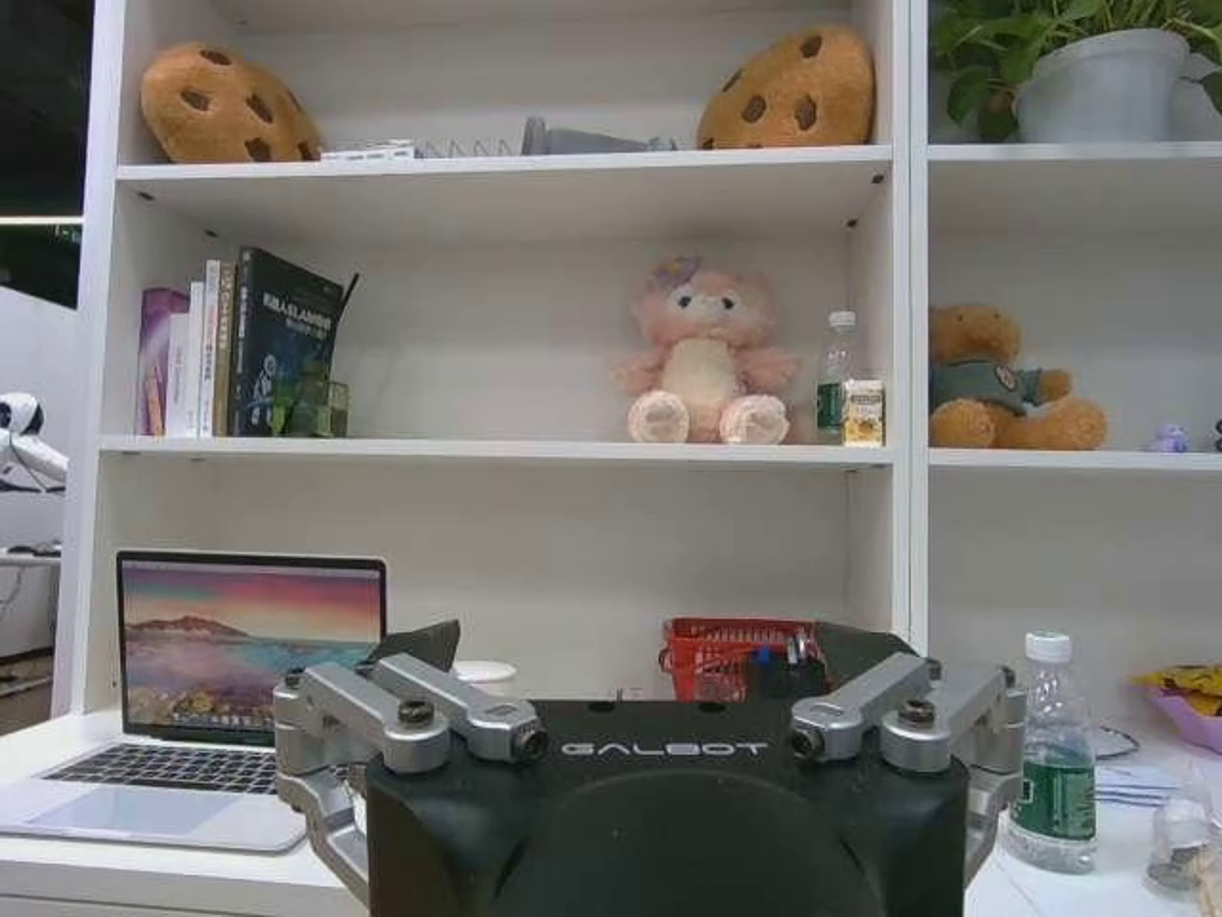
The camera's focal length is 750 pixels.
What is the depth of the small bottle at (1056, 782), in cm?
58.6
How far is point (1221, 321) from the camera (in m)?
1.03
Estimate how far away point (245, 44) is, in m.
1.18
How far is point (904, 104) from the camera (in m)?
0.85
